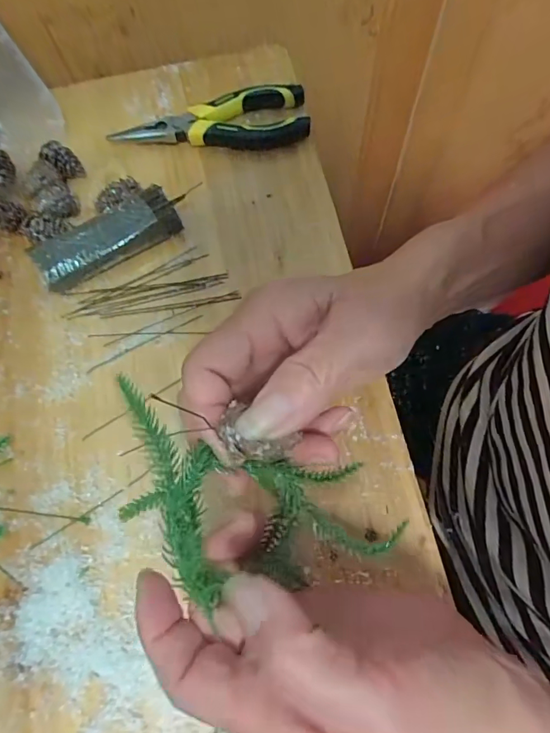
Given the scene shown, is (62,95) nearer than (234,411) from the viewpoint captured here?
No

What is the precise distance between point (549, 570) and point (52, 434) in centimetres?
31.2

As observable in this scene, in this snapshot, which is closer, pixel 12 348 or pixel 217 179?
pixel 12 348

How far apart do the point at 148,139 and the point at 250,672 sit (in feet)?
1.21

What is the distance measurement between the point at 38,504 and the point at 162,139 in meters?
0.29

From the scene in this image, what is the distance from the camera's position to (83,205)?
0.35 metres

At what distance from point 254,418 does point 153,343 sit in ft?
0.55

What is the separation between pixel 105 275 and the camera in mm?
322

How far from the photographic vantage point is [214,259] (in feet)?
1.06

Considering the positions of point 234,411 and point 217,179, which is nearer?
point 234,411

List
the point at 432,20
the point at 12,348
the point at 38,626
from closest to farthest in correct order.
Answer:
1. the point at 38,626
2. the point at 12,348
3. the point at 432,20

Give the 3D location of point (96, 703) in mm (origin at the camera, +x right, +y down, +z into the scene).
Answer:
(-96, 181, 234)

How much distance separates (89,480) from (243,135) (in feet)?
0.92

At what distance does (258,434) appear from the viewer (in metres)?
0.16

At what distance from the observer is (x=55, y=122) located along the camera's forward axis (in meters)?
0.36

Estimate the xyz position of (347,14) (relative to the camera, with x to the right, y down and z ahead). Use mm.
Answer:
(73, -356, 439)

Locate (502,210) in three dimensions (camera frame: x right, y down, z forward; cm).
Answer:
(12.6, -8.7, 24.1)

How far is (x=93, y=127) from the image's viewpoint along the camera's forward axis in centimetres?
37.3

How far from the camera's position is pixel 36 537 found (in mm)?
264

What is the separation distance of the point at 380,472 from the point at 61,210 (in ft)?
0.98

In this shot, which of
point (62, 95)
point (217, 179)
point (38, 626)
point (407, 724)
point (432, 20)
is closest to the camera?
point (407, 724)

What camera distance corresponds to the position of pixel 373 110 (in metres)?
0.58

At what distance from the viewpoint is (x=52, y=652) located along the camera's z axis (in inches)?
9.54
